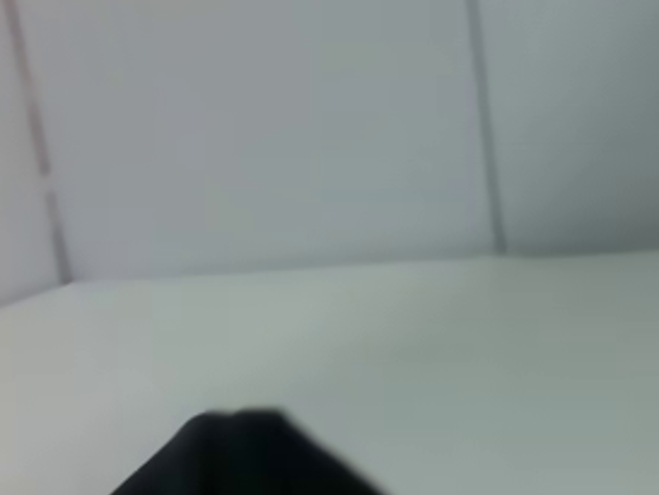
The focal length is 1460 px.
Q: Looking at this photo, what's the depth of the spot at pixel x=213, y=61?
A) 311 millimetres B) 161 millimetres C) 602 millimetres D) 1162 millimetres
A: D
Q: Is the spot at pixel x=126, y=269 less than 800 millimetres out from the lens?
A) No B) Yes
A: A
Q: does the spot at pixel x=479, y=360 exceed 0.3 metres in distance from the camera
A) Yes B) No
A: A
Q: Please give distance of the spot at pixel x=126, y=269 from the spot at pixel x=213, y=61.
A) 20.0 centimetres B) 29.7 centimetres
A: A
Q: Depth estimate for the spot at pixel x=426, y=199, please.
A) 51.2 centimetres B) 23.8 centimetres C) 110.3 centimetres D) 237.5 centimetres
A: C
